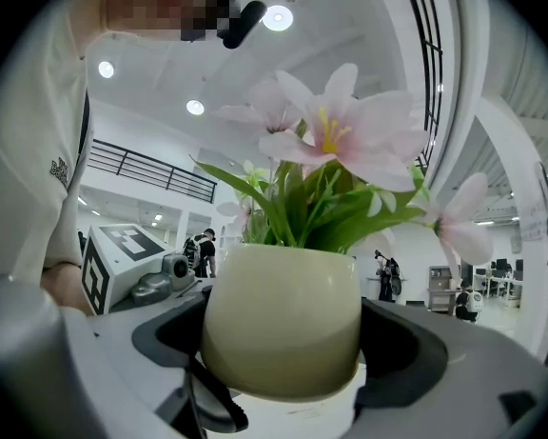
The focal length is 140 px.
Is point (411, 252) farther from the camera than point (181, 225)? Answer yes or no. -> No.
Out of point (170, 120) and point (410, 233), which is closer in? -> Point (410, 233).
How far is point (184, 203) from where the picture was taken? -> 389 cm.
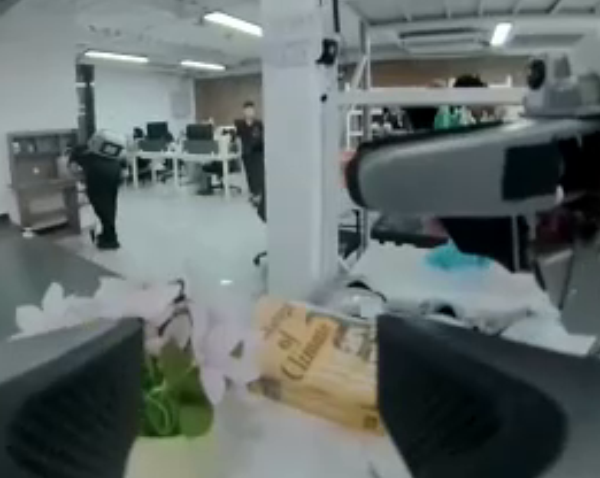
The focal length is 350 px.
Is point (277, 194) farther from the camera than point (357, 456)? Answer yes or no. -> Yes.
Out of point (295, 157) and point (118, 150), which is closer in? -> Point (295, 157).
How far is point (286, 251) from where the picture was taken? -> 146 cm.
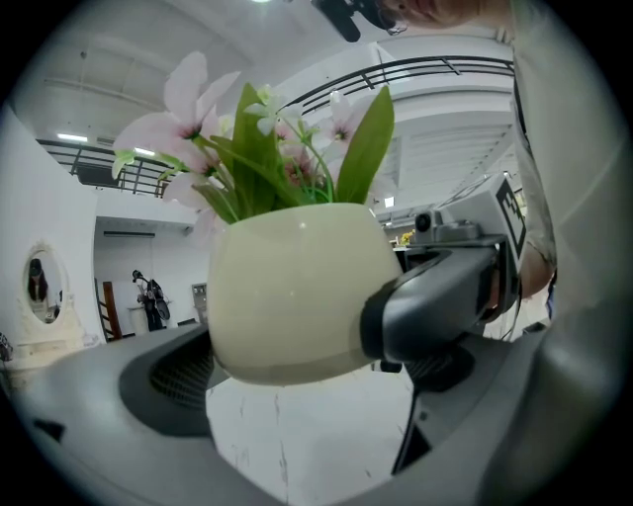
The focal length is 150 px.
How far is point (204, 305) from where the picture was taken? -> 340 cm.
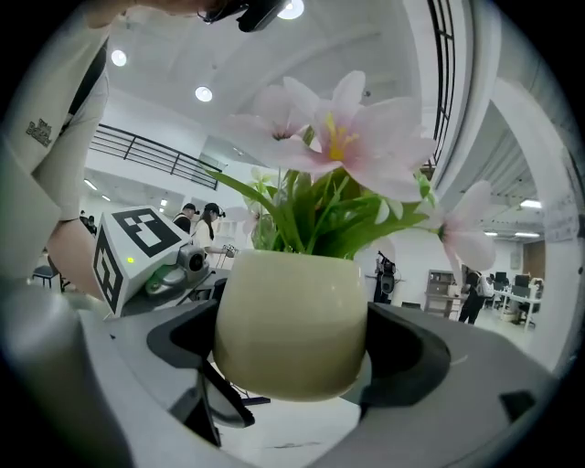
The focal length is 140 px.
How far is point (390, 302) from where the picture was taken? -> 275 cm.
